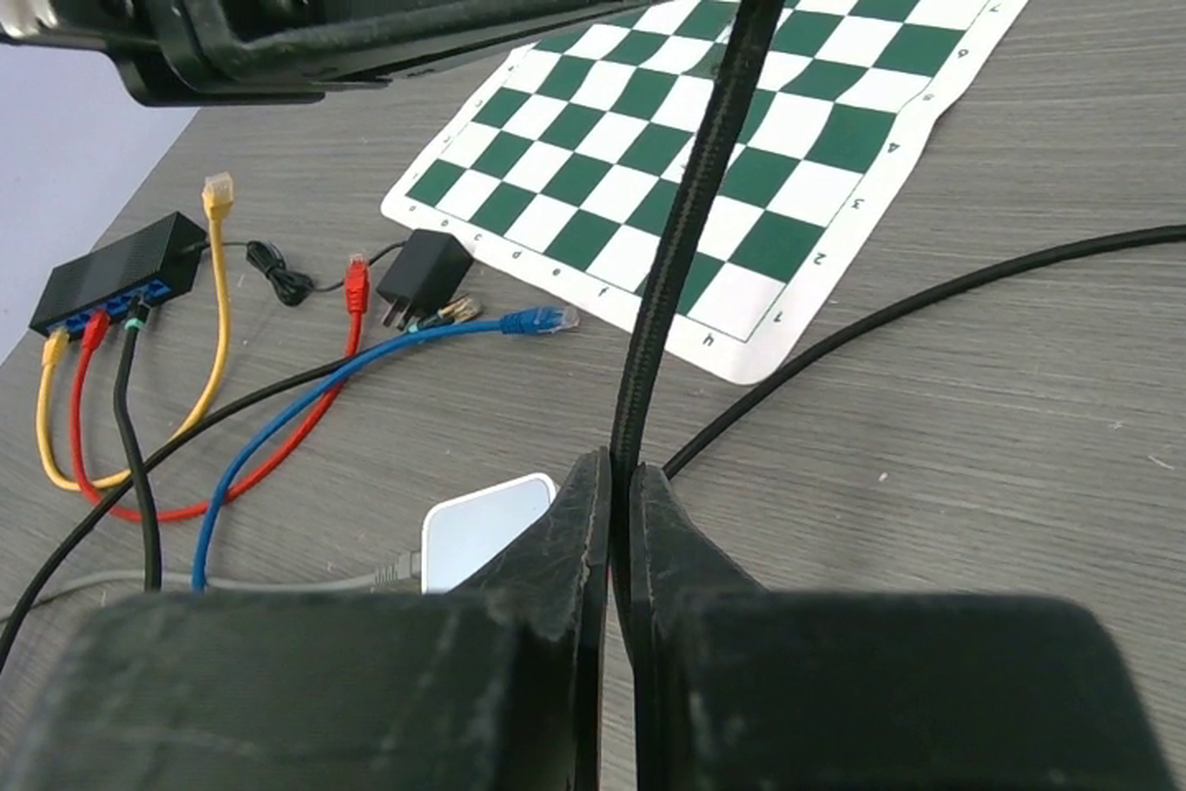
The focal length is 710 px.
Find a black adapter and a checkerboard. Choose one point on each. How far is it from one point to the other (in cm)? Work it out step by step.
Black adapter: pixel (425, 272), depth ≈ 41.7 cm
Checkerboard: pixel (542, 177), depth ≈ 45.7 cm
Gap in the image plane ≈ 9.3 cm
Depth gap = 45.7 − 41.7 = 4.0 cm
Total distance = √(gap in the image plane² + depth gap²) = √(9.3² + 4.0²) = 10.1 cm
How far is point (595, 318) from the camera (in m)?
0.385
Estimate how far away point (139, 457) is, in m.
0.450
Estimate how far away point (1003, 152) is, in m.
0.340
